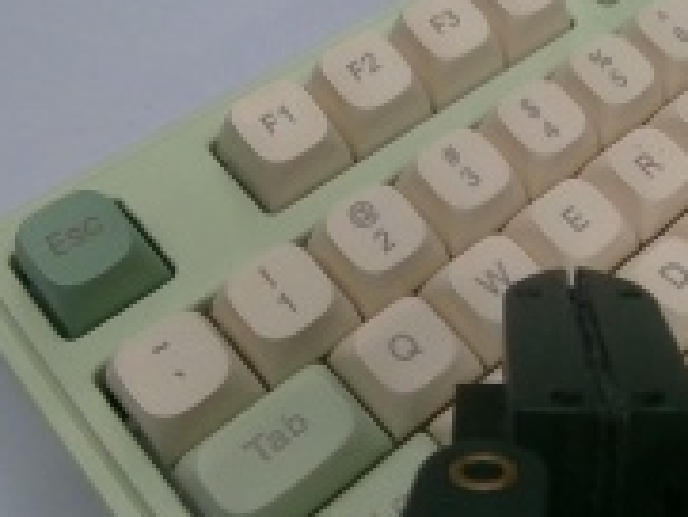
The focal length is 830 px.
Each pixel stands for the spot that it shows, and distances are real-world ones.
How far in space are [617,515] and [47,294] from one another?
9.7 centimetres

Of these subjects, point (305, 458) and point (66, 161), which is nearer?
point (305, 458)

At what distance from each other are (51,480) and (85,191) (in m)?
0.054

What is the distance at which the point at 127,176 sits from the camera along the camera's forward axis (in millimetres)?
153

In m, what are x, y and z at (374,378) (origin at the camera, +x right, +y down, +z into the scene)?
(0.005, 0.018, 0.125)

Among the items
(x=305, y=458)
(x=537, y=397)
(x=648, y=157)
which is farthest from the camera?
(x=648, y=157)

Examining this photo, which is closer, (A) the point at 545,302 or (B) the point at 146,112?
(A) the point at 545,302

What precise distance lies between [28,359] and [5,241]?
2.2 cm

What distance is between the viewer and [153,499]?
12.2 centimetres

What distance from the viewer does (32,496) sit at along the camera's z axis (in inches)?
6.06

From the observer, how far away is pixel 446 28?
0.156 meters

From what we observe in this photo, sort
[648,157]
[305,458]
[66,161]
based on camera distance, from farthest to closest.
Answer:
[66,161] → [648,157] → [305,458]

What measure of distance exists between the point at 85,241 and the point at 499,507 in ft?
0.300

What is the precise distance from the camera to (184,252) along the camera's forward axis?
145 millimetres

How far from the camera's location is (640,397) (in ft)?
0.236

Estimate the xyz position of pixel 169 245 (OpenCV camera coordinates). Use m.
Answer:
(-0.028, -0.002, 0.145)

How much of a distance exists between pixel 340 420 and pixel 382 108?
0.058 metres

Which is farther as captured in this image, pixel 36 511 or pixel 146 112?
pixel 146 112

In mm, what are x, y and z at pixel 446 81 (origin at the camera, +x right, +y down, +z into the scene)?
(20, -33, 156)

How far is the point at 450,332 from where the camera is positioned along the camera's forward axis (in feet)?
0.420

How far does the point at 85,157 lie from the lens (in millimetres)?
199

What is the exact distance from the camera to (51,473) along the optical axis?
15.6cm

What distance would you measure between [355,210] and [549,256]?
0.033 meters
